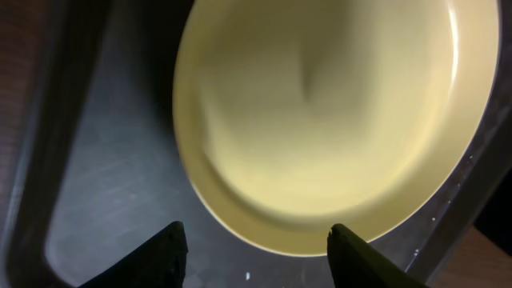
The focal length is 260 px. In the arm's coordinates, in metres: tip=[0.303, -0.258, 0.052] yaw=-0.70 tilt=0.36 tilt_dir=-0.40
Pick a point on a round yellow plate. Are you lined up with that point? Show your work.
Round yellow plate: pixel (333, 88)
Where the gripper would land: (225, 178)
Offset right in the image ~ 0.063 m
Offset up in the image ~ 0.044 m
Image right, in the arm's axes = (cos(yaw), sin(yaw)) = (cos(-0.70), sin(-0.70)) = (0.765, -0.644)
Image up, in the arm's axes = (-sin(yaw), cos(yaw)) = (0.644, 0.765)
Move = offset right * image right + offset up * image up = 0.063 * (0.765, -0.644) + 0.044 * (0.644, 0.765) = (0.077, -0.007) m
New position = tip + move = (0.303, -0.258) + (0.077, -0.007) = (0.380, -0.265) m
Length of the move = sqrt(0.077**2 + (-0.007)**2) = 0.077 m
Lined up (within 0.02 m)? 0.077 >= 0.02, so no
